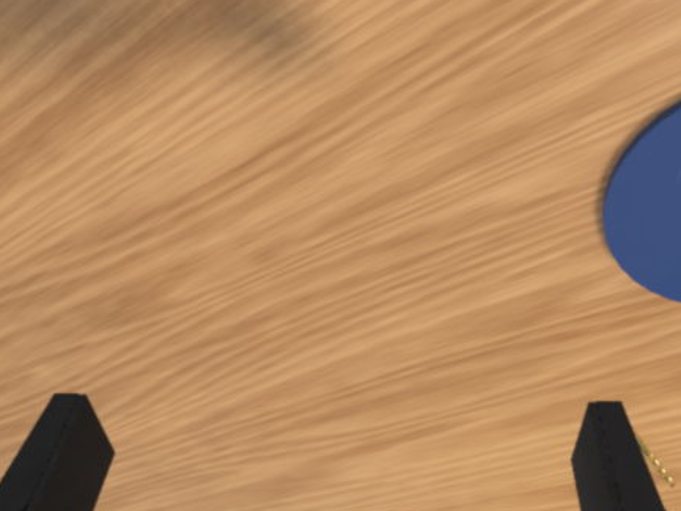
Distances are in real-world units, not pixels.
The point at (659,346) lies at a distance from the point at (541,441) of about 8.4cm.
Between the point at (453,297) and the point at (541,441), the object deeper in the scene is the point at (541,441).
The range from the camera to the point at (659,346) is 26.0cm.
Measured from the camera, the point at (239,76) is 21.5cm away.
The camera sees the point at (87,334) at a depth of 32.2cm.
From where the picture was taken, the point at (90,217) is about 27.0cm away.
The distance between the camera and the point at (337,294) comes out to 27.4cm.
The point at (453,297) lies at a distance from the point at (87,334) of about 17.2cm.
